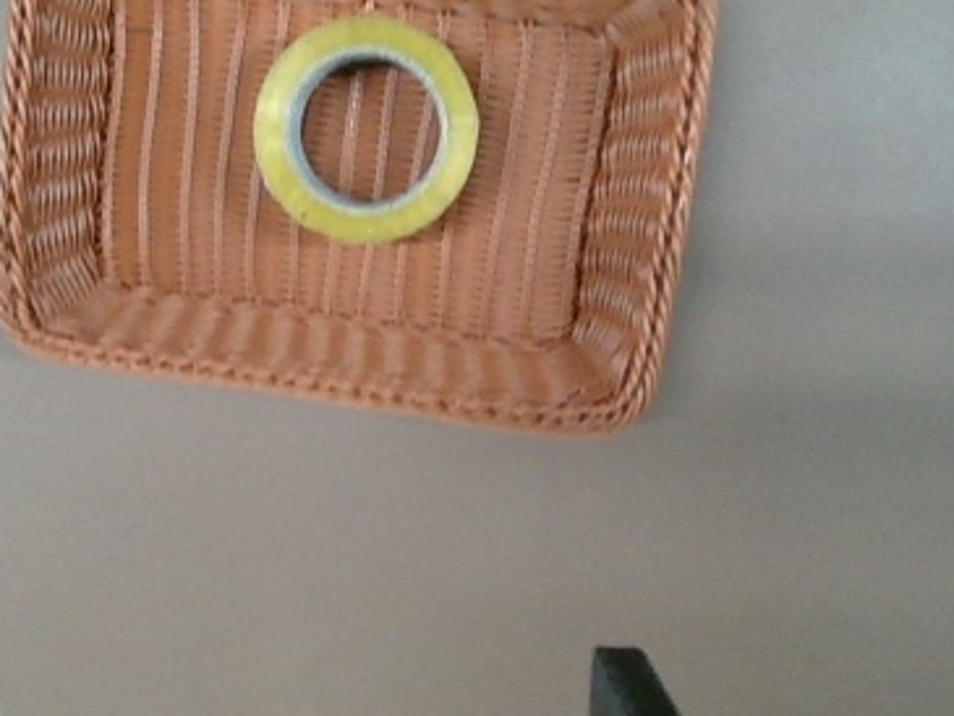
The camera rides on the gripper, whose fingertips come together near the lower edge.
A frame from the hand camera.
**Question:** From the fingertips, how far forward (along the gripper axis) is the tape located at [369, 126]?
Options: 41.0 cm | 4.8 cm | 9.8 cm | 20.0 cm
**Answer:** 41.0 cm

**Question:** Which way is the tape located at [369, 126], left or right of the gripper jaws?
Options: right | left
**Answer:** right

